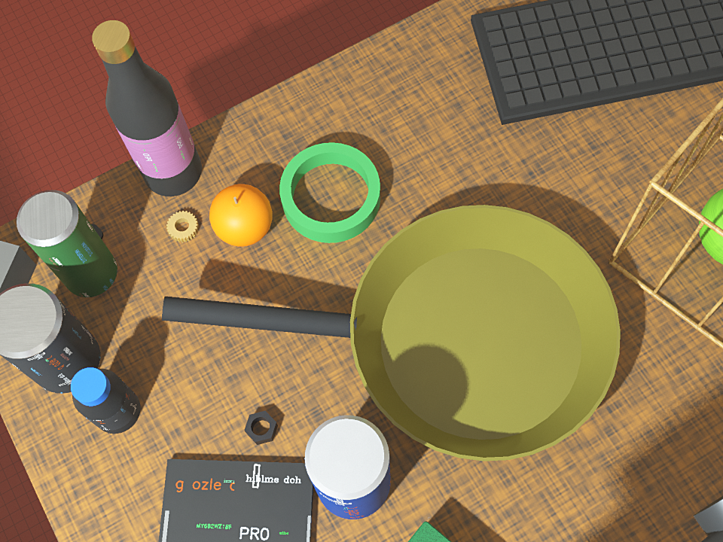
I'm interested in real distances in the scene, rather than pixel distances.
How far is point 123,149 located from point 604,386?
4.453 ft

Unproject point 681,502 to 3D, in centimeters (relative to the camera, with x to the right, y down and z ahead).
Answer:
(27.9, 20.2, 86.6)

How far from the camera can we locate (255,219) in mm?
928

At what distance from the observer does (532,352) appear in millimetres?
916

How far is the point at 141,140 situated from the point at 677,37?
0.555 m

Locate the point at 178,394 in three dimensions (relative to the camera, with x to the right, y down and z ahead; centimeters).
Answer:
(-16.9, 11.5, 91.7)

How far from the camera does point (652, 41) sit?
1.020 meters

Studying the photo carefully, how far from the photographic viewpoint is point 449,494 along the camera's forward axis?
0.875 meters

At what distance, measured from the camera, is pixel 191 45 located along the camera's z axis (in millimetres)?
2065

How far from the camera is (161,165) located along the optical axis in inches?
36.65

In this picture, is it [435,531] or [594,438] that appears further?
[594,438]

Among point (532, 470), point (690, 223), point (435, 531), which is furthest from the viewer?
point (690, 223)

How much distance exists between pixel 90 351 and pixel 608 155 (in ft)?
1.758

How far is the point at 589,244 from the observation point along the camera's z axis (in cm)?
95.8

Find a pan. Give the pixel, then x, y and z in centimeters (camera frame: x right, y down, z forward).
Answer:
(467, 331), at (9.9, 5.7, 92.6)

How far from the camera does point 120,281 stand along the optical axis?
0.961 meters

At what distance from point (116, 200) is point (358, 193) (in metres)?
0.242

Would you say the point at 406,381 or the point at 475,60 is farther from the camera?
the point at 475,60
